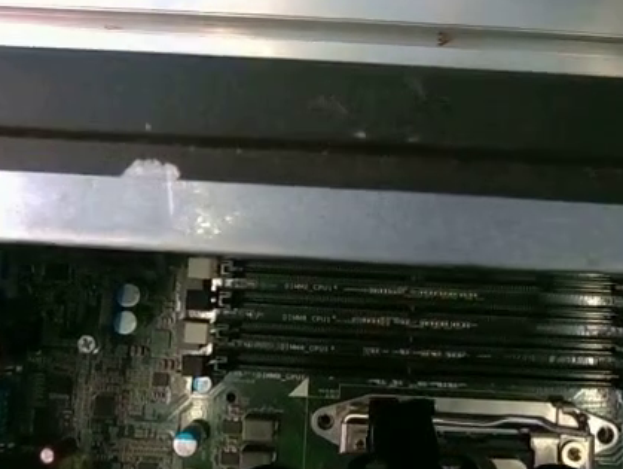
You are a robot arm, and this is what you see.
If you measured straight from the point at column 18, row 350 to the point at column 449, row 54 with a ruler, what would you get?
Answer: approx 19.0 cm
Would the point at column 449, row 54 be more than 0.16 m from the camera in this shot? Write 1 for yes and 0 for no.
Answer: 1
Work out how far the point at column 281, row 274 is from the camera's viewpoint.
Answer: Roughly 20.2 cm from the viewpoint.
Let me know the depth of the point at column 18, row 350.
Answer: 20.4 cm, roughly.
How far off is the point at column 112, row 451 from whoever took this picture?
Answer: That's 20.8 cm.
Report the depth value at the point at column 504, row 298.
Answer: Depth: 19.7 cm.
